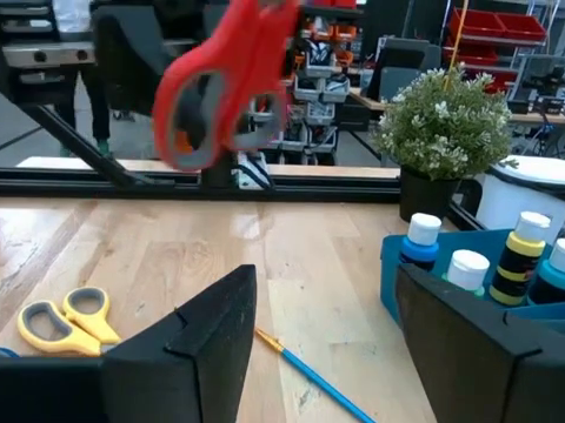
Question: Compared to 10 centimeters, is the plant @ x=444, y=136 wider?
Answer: yes

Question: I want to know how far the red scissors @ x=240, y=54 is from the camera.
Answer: 15.8 centimeters

